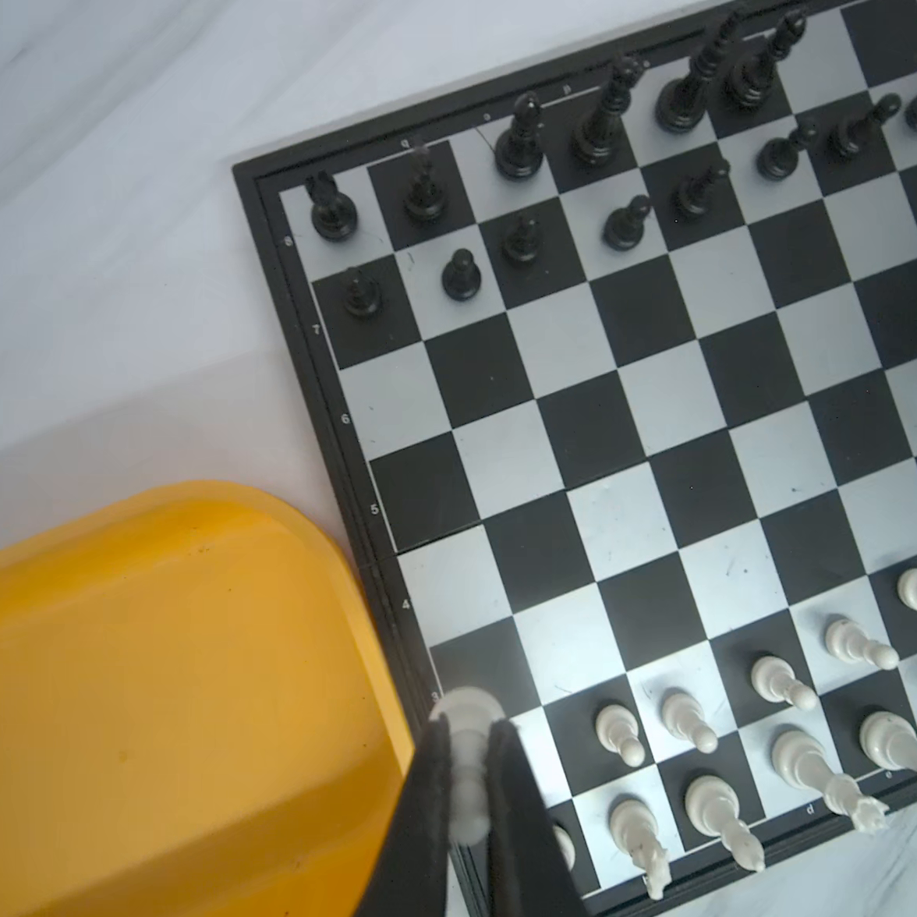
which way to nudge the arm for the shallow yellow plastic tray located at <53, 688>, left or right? Left.
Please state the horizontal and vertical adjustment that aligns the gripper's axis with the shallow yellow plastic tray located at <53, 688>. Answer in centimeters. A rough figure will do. Left by 17 cm, down by 9 cm.
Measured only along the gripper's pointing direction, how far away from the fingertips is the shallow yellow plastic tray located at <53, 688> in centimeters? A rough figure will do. ~9 cm.
